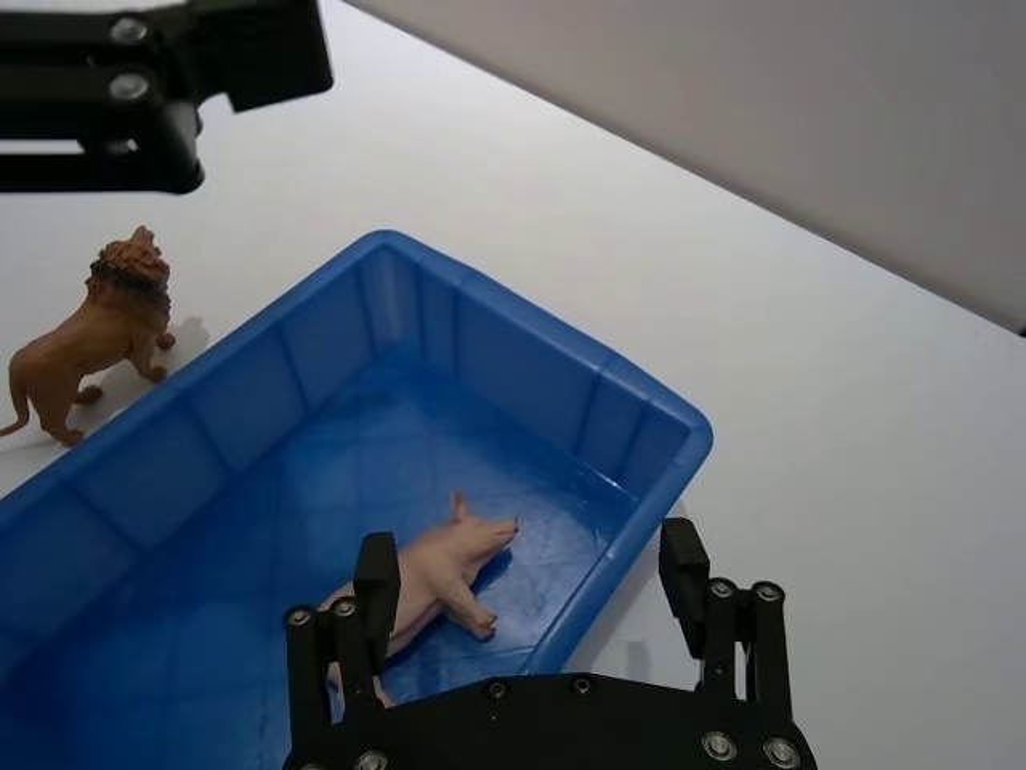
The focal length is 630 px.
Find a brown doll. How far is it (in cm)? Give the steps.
Position in the image: (96, 329)
Edges: (40, 424), (169, 269)
Apparent span = sqrt((169 - 40)^2 + (424 - 269)^2) = 202 px
Physical span ≈ 9.0 cm
Depth = focal length * physical span / apparent span = 630 * 9.0 / 202 = 28.1 cm
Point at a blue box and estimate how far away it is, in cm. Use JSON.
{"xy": [529, 321], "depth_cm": 26.8}
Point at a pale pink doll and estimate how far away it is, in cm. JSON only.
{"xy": [428, 579], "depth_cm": 24.1}
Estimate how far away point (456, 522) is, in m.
0.258
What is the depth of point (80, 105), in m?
0.079
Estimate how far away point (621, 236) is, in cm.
40.9
